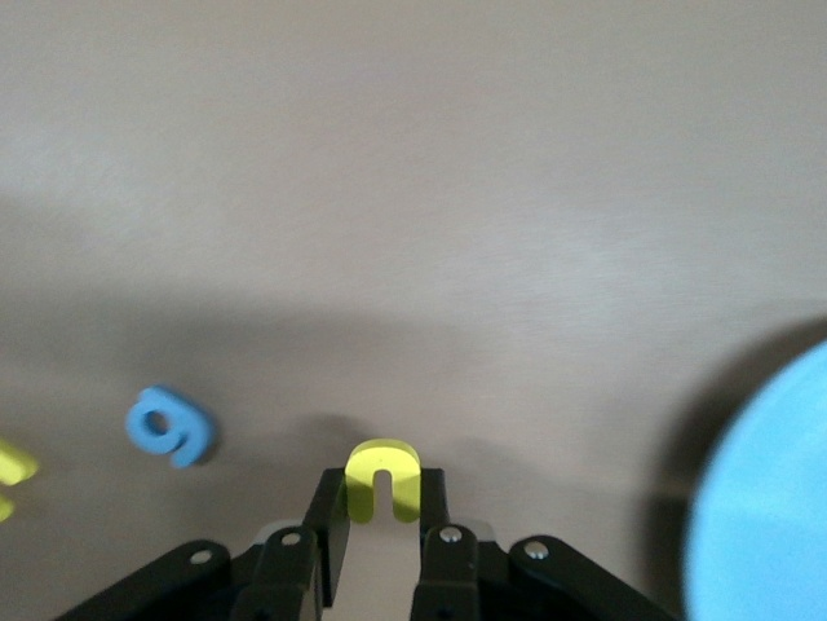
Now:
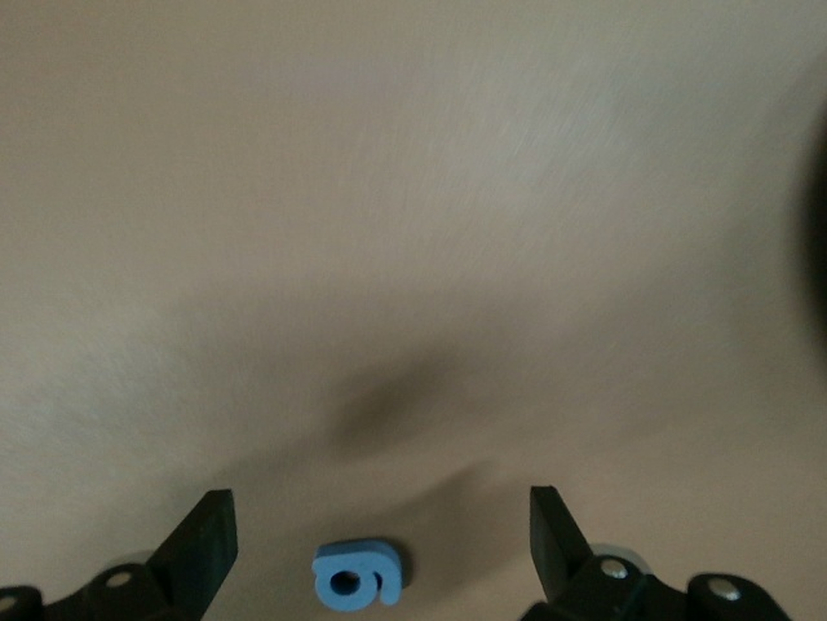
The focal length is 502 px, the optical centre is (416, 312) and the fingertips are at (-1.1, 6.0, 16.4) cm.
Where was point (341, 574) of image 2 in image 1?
[158, 414]
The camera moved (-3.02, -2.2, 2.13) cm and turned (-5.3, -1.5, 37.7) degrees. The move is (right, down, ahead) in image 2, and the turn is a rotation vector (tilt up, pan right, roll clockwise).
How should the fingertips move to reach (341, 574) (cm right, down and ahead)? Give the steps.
Match in image 1: (158, 414)
Lens distortion: small
Without the rotation = (158, 414) rotated by (5.3, 1.5, -37.7) degrees = (277, 495)
Shift in y = 495 − 574 = -79 px
Pixels from centre = 495 − 312 = 183 px
Depth = (focal length × move down − pixels from centre × move ahead) / shift = (502 × (-2.2) − 183 × 2.13) / (-79) = (-1104.4 − 389.79) / (-79) = -1494.19 / (-79) = 18.9 cm
Right of the camera ≈ -2.9 cm
Down from the camera ≈ 10.0 cm
Offset = (right, down, depth) − fingertips = (-2.9, 10.0, 18.9) − (-1.1, 6.0, 16.4) = (-1.8, 4.0, 2.5) cm
Between the fingers? no
